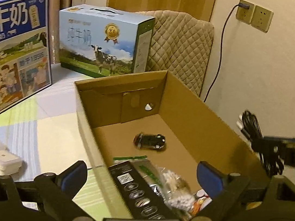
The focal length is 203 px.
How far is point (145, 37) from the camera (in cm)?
54.0
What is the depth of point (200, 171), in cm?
13.3
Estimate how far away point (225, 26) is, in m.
0.777
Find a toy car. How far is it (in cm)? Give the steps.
Pixel: (149, 141)
Edge pixels: (133, 140), (165, 142)
Apparent size = sqrt((165 - 133)^2 + (142 - 140)^2) = 32 px
Actual size ≈ 6.9 cm
Depth = focal length * actual size / apparent size = 203 * 6.9 / 32 = 43.8 cm
